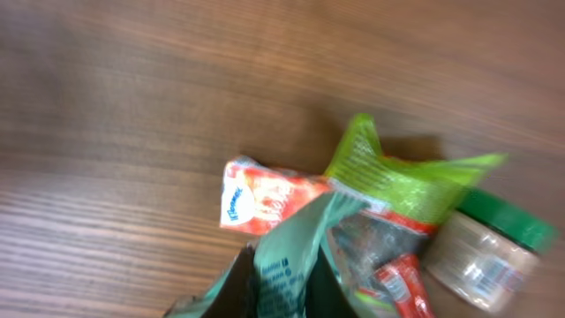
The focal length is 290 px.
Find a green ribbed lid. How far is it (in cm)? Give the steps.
Location: (500, 215)
Edge pixels: (500, 232), (515, 205)
Apparent size = √((515 − 500)² + (232 − 205)²) = 31 px
True size ≈ 2.4 cm
Depth = focal length × true size / apparent size = 290 × 2.4 / 31 = 22.5 cm
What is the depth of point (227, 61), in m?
0.211
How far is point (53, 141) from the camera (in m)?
0.203
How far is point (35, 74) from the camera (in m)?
0.192
